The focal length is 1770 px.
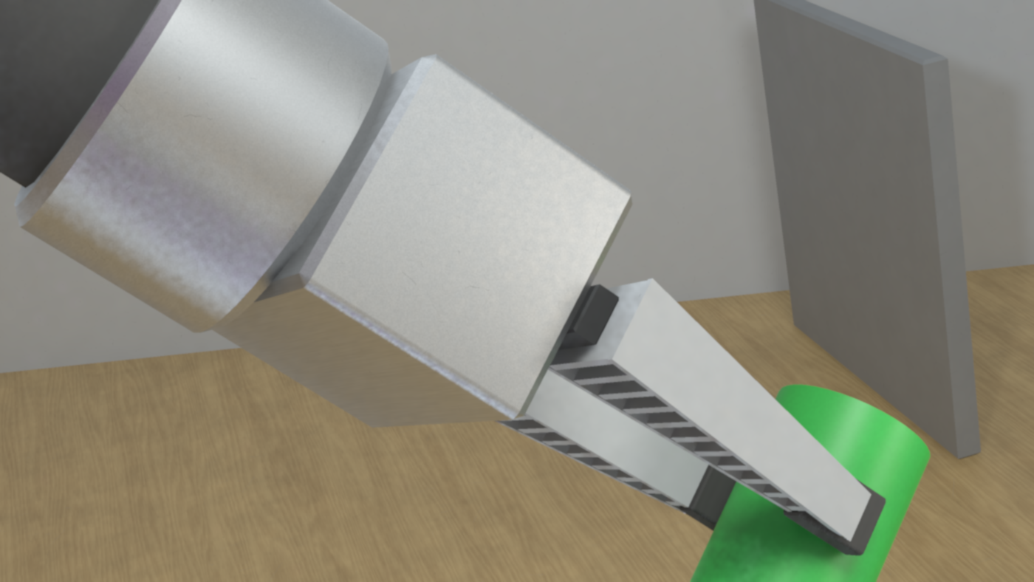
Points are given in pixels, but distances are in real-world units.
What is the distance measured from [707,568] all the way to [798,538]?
2.3 cm

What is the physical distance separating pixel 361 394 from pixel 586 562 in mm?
1678

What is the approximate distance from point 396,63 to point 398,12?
0.253 ft

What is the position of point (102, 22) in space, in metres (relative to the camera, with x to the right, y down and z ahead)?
(-0.078, -0.051, 0.333)

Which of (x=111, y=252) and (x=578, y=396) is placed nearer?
(x=111, y=252)

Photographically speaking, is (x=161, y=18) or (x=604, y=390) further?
(x=604, y=390)

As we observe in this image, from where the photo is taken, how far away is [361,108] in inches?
13.69

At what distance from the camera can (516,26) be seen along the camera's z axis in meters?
2.57

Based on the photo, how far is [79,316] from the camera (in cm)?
285.9

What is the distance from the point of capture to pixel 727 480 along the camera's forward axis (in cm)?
43.8

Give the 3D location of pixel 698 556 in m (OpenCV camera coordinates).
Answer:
(0.206, 0.302, 2.014)

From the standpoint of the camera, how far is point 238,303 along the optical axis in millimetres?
351

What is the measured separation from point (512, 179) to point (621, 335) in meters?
0.04

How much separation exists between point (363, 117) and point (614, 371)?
72 mm

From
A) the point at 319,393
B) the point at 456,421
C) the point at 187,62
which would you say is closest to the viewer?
the point at 187,62

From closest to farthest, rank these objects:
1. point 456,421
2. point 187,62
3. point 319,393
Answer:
point 187,62, point 456,421, point 319,393

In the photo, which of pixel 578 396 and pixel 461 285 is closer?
pixel 461 285

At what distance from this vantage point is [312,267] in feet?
1.10

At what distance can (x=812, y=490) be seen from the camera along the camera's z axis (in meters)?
0.39

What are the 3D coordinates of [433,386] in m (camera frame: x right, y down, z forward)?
(-0.017, 0.019, 0.356)

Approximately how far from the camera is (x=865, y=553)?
407 millimetres

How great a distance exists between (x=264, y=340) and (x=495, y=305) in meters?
0.07

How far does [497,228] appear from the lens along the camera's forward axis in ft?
1.15
